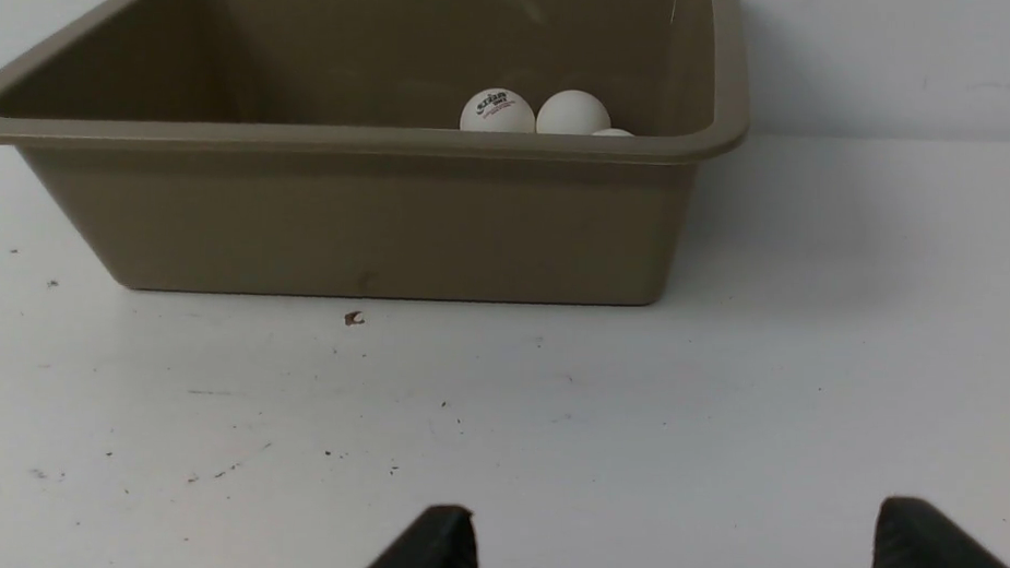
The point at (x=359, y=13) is 2.8 inches above the tabletop.
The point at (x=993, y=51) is 2.1 inches above the tabletop.
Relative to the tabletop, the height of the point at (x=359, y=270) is 0.8 inches.
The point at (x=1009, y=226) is 0.0 inches above the tabletop.
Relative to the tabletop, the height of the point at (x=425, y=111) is 0.7 inches.
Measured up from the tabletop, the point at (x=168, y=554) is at 0.0 inches.
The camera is 9.5 inches above the tabletop.
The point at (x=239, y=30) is 2.4 inches above the tabletop.
